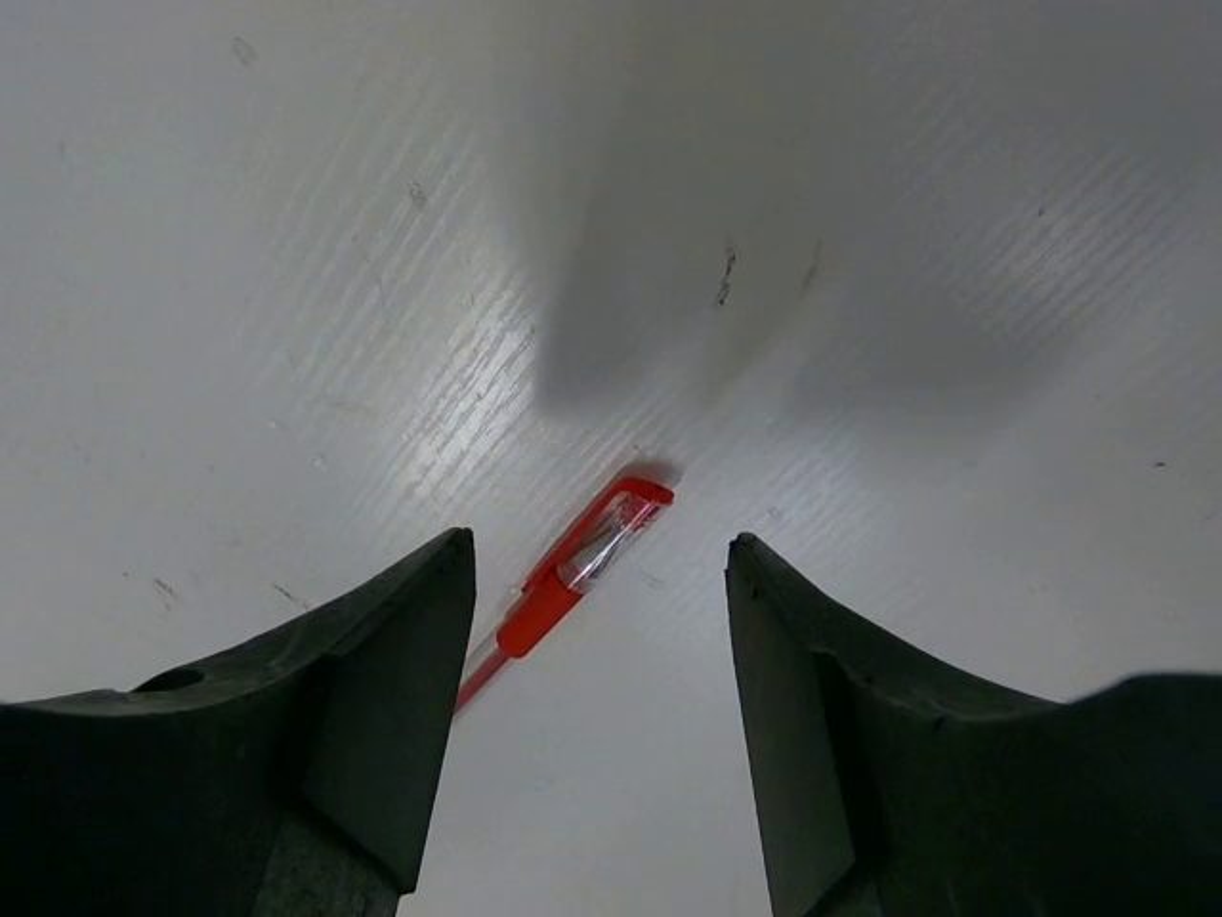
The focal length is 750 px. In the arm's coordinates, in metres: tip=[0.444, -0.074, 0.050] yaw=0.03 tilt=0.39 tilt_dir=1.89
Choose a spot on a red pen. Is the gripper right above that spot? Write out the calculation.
Red pen: pixel (631, 501)
Where the gripper would land: (620, 468)
Error right in the picture ≈ 0.003 m
Error up in the picture ≈ -0.006 m
Picture right, in the arm's axes = (cos(yaw), sin(yaw)) = (cos(0.03), sin(0.03)) = (1.000, 0.030)
Picture up, in the arm's axes = (-sin(yaw), cos(yaw)) = (-0.030, 1.000)
Move = error right × picture right + error up × picture up = 0.003 × (1.000, 0.030) + (-0.006) × (-0.030, 1.000) = (0.003, -0.006) m
Target = tip + move = (0.444, -0.074) + (0.003, -0.006) = (0.447, -0.080) m
Distance to move = √(0.003² + (-0.006)²) = 0.007 m
Lined up (within 0.02 m)? 0.007 < 0.02, so yes
